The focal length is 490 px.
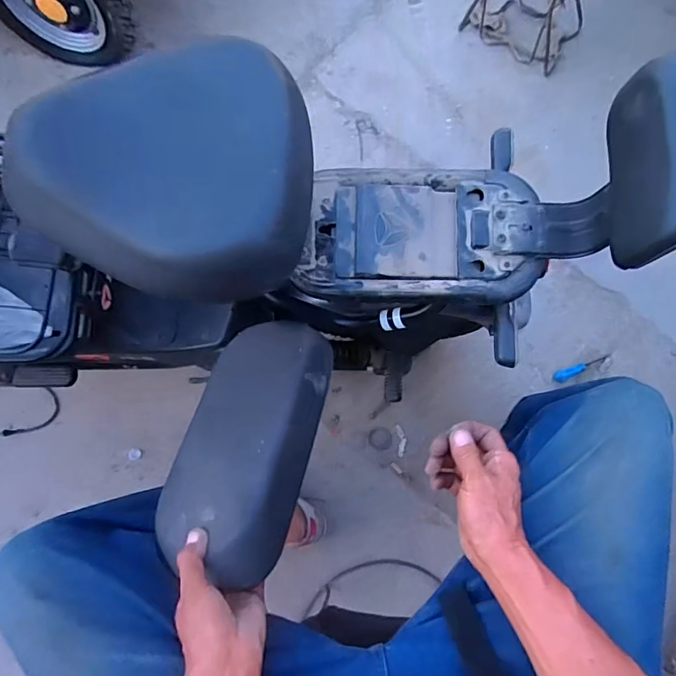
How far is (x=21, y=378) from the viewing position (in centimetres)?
85.1

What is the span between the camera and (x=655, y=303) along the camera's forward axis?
1163mm

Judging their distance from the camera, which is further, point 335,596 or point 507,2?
point 507,2

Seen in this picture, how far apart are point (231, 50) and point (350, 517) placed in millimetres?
815

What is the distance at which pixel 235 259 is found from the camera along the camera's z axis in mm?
441

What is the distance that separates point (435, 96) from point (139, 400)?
3.224 feet

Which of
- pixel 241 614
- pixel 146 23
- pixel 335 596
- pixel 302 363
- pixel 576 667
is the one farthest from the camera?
pixel 146 23

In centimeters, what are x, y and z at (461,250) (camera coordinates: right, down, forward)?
(14.9, -10.1, 57.3)

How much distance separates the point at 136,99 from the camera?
1.432ft

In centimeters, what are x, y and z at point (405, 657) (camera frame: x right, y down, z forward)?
(6.6, 30.5, 43.4)

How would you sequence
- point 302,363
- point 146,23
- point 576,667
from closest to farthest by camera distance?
point 576,667
point 302,363
point 146,23

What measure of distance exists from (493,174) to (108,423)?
0.886 metres

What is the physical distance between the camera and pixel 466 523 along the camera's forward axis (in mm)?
422

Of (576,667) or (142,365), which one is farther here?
(142,365)

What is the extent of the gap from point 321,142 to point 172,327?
26.24 inches

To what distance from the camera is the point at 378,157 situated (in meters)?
1.228

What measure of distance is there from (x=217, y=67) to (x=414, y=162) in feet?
2.783

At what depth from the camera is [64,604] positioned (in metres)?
0.466

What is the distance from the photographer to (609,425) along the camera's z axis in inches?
19.07

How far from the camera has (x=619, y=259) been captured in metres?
0.435

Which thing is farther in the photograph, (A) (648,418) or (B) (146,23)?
(B) (146,23)

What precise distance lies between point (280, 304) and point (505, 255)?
0.286 meters

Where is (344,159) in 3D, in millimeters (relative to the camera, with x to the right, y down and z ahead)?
(25, -426, 1228)
